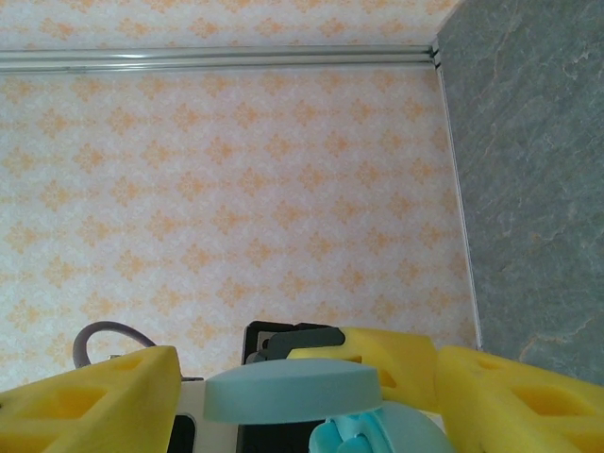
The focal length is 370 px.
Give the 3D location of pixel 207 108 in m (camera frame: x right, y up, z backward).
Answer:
(-0.203, 0.237, -0.757)

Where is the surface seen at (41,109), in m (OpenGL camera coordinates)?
(-0.511, 0.220, -0.707)

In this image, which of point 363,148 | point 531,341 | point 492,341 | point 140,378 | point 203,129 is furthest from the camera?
point 363,148

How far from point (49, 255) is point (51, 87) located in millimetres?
327

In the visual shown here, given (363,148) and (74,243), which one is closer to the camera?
(74,243)

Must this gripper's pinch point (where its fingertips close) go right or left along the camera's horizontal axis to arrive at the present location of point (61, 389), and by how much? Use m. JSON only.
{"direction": "left", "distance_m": 0.047}

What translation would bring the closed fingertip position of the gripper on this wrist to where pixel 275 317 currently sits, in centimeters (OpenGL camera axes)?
(-6.1, -15.2, -64.0)

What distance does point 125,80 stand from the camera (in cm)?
73.7

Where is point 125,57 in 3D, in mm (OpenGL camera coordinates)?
(-356, 329, -723)

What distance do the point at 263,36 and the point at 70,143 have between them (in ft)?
1.416

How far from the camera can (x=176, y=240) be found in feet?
2.360

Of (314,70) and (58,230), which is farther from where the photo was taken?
(314,70)

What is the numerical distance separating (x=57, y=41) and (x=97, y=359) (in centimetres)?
59.4

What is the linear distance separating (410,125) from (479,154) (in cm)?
20.6

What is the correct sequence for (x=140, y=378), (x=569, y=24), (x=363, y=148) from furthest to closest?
(x=363, y=148) → (x=569, y=24) → (x=140, y=378)

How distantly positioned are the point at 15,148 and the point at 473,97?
0.856 metres

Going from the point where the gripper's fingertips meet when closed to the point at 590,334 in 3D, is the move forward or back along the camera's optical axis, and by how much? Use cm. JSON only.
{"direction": "forward", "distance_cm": 37.9}

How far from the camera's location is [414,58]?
32.13 inches

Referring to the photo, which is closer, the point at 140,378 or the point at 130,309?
the point at 140,378

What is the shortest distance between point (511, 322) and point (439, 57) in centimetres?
54.6

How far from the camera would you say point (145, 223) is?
0.714m

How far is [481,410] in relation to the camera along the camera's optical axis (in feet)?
0.230

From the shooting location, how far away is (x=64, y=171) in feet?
2.301

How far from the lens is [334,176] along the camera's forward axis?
30.88 inches

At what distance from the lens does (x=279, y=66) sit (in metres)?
0.782

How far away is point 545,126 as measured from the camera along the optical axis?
0.510 m

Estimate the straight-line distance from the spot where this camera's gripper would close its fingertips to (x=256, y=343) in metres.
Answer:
0.213
